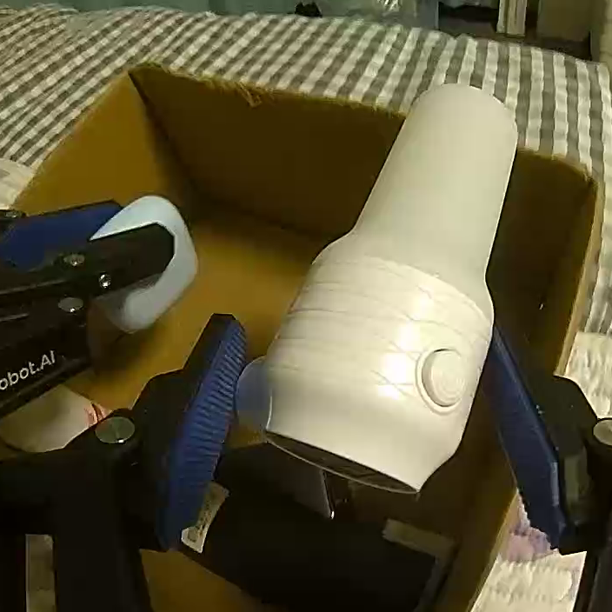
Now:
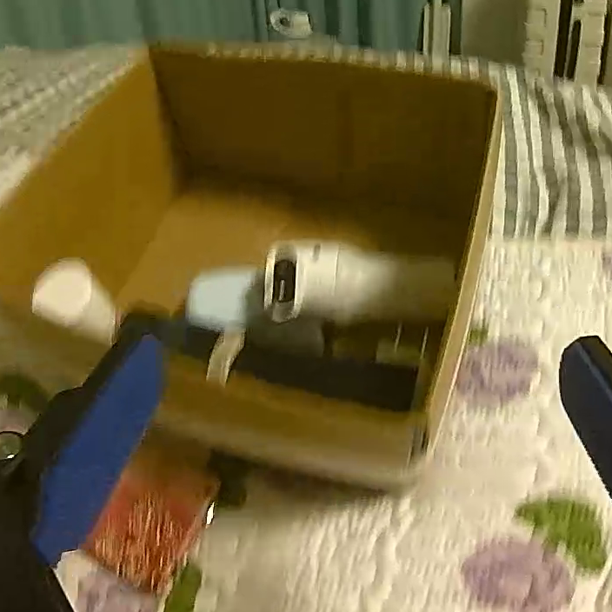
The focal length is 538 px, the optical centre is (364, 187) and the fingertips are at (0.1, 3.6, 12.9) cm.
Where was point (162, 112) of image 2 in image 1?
[154, 139]
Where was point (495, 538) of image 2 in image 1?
out of view
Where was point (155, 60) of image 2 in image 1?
[139, 83]
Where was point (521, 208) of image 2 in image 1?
[601, 281]
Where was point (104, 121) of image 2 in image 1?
[93, 142]
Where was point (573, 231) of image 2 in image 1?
out of view
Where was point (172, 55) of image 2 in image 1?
[162, 75]
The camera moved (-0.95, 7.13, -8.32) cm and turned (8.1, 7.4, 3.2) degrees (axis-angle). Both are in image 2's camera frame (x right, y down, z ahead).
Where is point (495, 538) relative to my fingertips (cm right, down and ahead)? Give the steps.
In image 1: out of view, so can't triangulate
Depth by eye ≈ 19.2 cm
Right of the camera ≈ 5.7 cm
Down from the camera ≈ 15.2 cm
From the fingertips = (right, down, depth) − fingertips = (5.7, 15.2, 19.2) − (0.1, 3.6, 12.9) = (5.6, 11.6, 6.3) cm
Would closing now pinch that exact spot? no
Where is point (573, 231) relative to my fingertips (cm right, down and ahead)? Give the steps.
In image 1: out of view, so can't triangulate
Depth by eye ≈ 33.0 cm
Right of the camera ≈ 13.6 cm
Down from the camera ≈ 2.9 cm
From the fingertips = (right, down, depth) − fingertips = (13.6, 2.9, 33.0) − (0.1, 3.6, 12.9) = (13.5, -0.7, 20.1) cm
Would closing now pinch that exact spot? no
